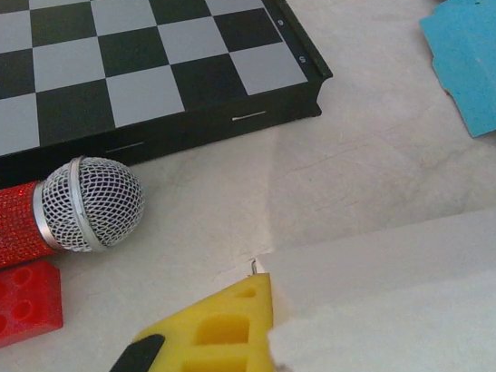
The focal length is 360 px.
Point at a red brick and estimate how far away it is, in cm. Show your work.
Pixel: (21, 307)
Edges: (21, 265), (26, 339)
Apparent size = √((26 - 21)² + (339 - 265)²) = 74 px
Physical size ≈ 3.5 cm
Distance = focal length × physical size / apparent size = 360 × 3.5 / 74 = 17.0 cm
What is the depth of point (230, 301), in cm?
7.5
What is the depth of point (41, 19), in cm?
24.0
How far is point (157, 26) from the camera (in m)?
0.245
